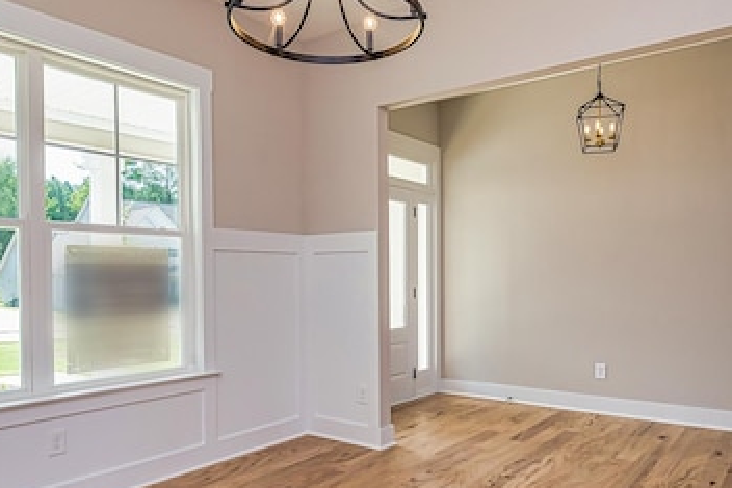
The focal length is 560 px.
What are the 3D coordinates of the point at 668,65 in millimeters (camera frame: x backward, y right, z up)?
(-4584, 2518, 1460)

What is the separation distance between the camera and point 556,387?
5.01 m

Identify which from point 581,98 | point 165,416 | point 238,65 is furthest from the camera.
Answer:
point 581,98

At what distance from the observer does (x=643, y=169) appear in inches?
184

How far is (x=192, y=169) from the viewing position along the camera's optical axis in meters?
3.84

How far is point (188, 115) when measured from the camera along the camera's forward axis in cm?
387

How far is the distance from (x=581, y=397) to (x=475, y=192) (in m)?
2.26

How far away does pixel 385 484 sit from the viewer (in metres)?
3.20

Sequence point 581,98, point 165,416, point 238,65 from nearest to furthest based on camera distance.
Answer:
point 165,416
point 238,65
point 581,98

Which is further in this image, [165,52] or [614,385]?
[614,385]

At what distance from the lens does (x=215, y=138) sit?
3.94 m

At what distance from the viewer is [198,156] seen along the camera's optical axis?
12.6 feet

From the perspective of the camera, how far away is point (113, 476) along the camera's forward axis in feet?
10.4

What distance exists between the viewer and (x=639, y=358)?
4.56m

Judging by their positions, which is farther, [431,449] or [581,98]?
[581,98]

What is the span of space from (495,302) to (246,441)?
2.80 m

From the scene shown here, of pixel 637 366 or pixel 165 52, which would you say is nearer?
pixel 165 52

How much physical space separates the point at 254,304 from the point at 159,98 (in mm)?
1509

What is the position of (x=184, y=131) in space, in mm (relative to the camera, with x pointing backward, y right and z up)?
(-3861, -1193, 723)

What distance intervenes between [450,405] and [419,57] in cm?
312

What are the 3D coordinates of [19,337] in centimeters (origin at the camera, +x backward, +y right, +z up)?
(-302, -181, -51)

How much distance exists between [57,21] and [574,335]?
4458 millimetres

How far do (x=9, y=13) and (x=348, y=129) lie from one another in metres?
2.14
